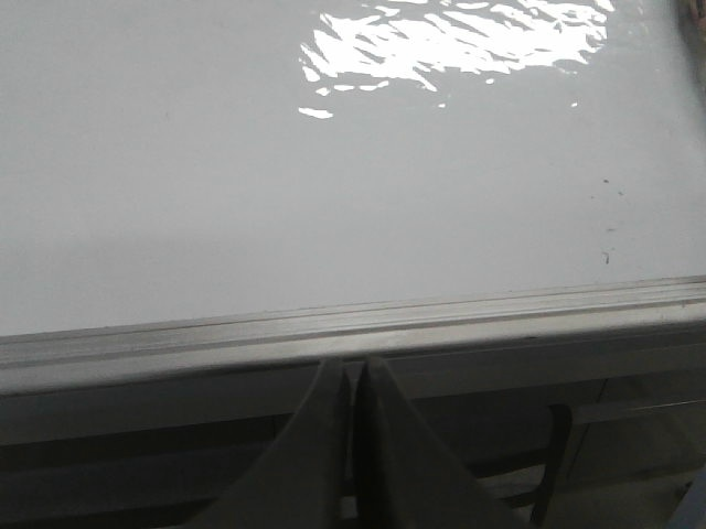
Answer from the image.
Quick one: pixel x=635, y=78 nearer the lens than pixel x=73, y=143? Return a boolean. False
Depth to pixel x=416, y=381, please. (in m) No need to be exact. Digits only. 0.21
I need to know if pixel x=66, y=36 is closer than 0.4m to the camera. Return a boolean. True
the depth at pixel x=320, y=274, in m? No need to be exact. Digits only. 0.20
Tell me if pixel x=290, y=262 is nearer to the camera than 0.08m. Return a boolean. False
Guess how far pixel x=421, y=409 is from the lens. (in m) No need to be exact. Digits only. 0.23
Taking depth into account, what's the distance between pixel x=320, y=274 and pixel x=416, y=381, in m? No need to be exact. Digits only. 0.06
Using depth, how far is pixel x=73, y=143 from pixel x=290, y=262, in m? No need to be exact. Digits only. 0.09
